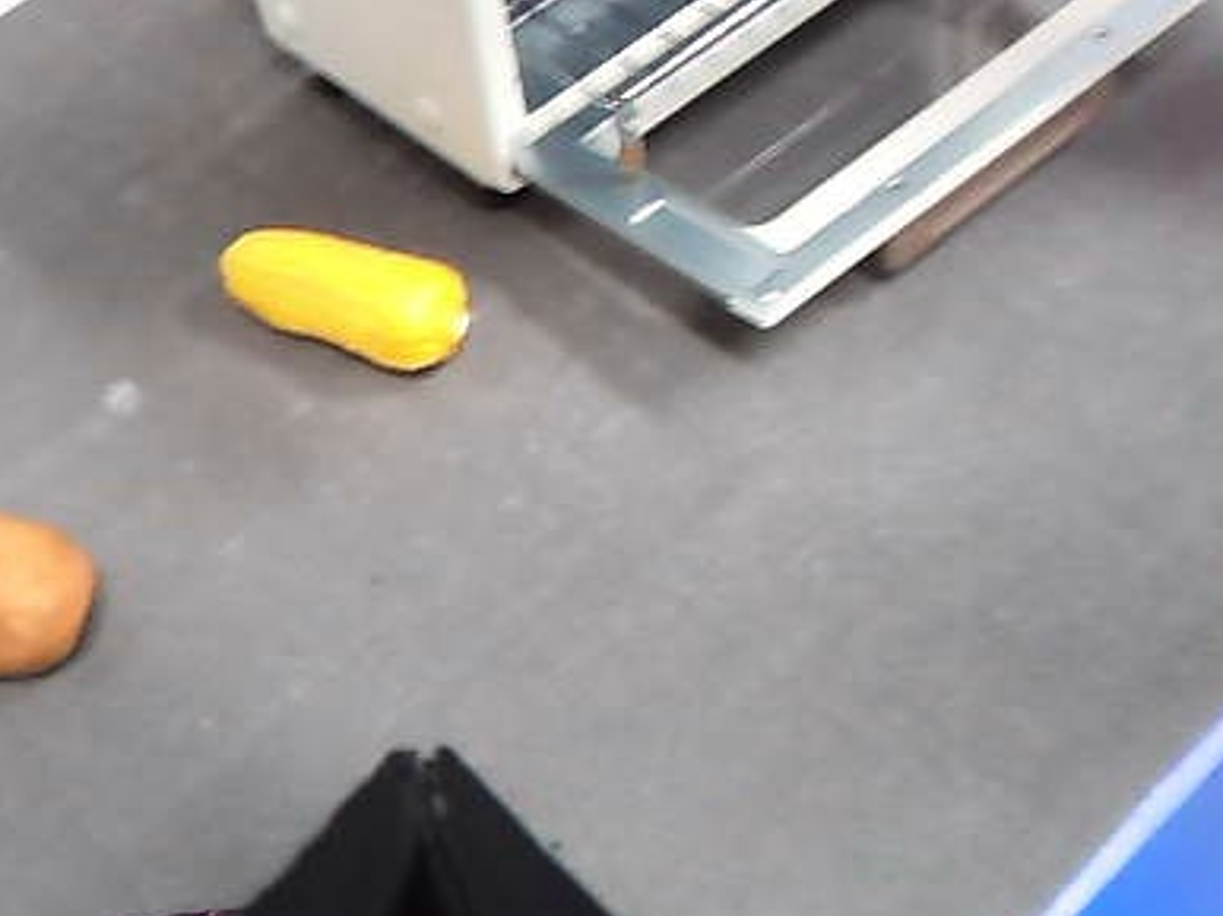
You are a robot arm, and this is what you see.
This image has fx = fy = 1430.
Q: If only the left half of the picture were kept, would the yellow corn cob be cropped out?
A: no
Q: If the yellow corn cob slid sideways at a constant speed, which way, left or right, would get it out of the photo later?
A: right
